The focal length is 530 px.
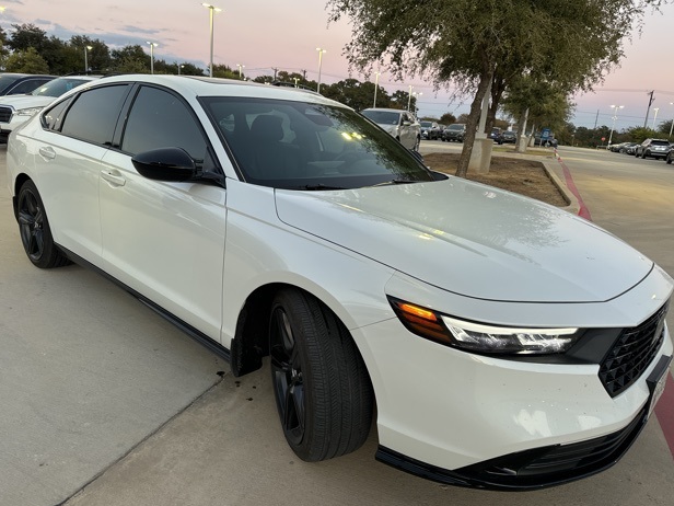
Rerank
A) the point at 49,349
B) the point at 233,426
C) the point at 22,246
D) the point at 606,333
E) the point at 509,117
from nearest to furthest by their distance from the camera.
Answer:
the point at 606,333, the point at 233,426, the point at 49,349, the point at 22,246, the point at 509,117

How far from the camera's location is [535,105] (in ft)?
85.9

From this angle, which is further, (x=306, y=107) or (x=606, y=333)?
(x=306, y=107)

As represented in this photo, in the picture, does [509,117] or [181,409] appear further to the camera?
[509,117]

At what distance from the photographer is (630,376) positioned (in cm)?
200

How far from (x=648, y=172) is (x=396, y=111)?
37.0 ft

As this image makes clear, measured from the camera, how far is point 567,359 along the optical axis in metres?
1.78

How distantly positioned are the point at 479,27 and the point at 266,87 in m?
6.40

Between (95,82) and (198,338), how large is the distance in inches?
93.6

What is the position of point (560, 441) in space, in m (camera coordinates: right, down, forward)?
(0.74, 0.63, 1.75)

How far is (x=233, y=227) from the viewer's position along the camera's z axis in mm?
2544

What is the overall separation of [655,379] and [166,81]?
10.1ft

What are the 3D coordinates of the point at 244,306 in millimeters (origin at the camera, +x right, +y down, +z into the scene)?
(-443, 254, 2534)

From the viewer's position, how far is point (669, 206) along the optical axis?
442 inches

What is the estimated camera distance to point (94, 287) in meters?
4.45

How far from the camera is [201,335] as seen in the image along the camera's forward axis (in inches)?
114

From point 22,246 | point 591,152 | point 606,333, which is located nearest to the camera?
point 606,333

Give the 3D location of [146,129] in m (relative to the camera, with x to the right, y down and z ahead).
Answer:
(-1.20, -0.77, 3.34)

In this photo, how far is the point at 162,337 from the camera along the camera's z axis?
144 inches

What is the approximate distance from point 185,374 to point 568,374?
7.48 feet

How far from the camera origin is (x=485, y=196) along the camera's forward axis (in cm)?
311

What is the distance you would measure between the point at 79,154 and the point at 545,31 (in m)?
8.30

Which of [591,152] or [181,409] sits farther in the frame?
[591,152]
